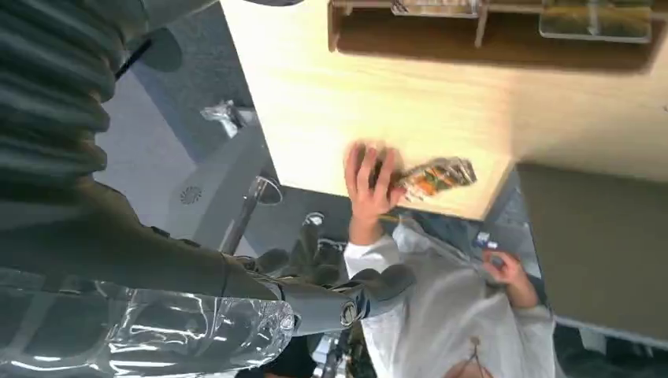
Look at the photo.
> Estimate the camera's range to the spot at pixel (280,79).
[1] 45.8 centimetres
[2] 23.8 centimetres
1
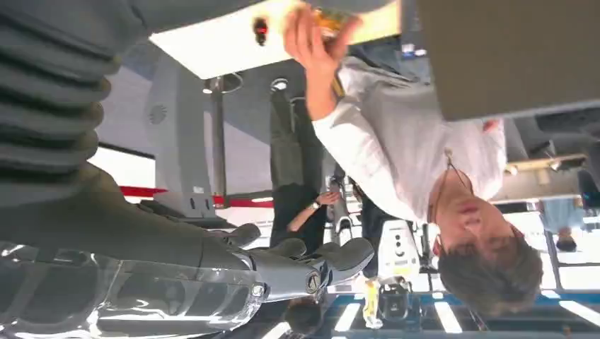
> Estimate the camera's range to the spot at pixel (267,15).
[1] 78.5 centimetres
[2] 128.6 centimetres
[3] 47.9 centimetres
3
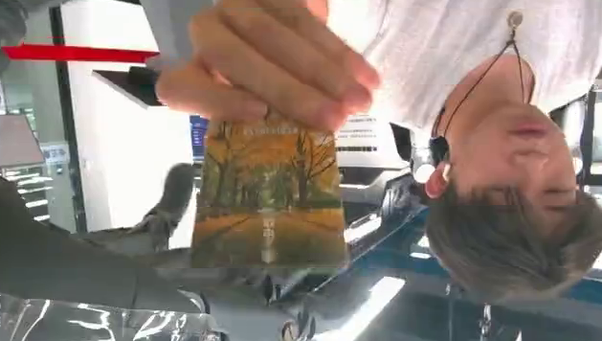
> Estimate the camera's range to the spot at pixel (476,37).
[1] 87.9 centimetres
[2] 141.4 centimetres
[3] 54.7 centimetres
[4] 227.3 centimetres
3
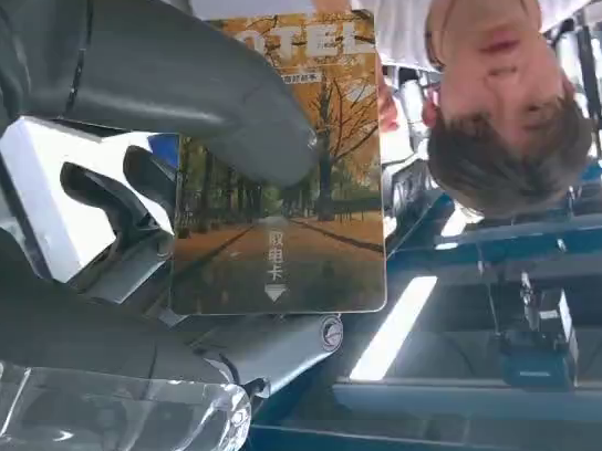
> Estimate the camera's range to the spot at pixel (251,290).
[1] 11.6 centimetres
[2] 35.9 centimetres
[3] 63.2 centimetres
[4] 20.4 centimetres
1
